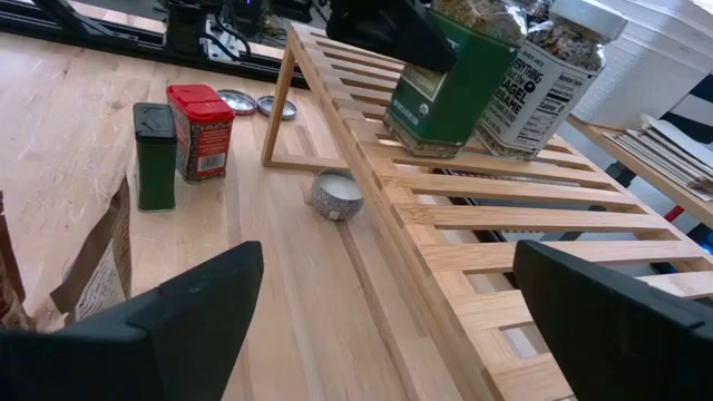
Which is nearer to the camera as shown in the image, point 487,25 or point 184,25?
point 487,25

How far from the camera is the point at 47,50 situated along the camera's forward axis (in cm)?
47.8

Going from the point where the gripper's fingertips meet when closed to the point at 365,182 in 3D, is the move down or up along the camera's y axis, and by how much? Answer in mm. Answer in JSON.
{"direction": "up", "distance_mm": 28}

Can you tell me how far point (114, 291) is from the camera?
0.186 metres

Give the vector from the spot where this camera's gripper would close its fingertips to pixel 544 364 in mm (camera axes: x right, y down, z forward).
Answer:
(55, 39, 16)

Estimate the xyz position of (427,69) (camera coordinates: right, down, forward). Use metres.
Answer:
(0.041, -0.075, 0.207)

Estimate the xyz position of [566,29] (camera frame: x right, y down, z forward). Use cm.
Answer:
(12.9, -10.5, 22.1)

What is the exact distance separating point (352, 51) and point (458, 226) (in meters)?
0.241

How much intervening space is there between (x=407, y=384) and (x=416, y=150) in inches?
7.53

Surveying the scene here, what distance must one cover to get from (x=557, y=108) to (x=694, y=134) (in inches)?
55.73

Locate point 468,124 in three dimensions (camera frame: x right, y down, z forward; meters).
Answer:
(0.070, -0.047, 0.225)

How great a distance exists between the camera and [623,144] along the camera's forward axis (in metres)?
0.955

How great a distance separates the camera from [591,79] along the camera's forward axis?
23.6cm

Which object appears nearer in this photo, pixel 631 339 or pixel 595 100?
pixel 631 339

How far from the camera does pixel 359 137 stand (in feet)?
0.709

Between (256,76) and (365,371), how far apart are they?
515mm

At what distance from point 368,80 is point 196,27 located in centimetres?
40.2

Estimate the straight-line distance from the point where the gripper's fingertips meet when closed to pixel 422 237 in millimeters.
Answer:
56

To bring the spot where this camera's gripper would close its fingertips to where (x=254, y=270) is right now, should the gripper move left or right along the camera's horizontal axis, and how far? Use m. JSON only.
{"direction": "left", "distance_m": 0.038}

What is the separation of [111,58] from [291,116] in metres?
0.265

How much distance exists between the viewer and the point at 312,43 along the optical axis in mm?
329

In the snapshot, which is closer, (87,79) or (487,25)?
(487,25)

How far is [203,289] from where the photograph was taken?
0.074 metres

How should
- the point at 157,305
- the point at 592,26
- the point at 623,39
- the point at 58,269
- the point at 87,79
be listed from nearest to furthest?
1. the point at 157,305
2. the point at 592,26
3. the point at 58,269
4. the point at 87,79
5. the point at 623,39

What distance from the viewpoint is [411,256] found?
15.9cm

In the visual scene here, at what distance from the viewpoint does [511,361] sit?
0.408 feet

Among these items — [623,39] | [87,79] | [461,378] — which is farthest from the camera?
[623,39]
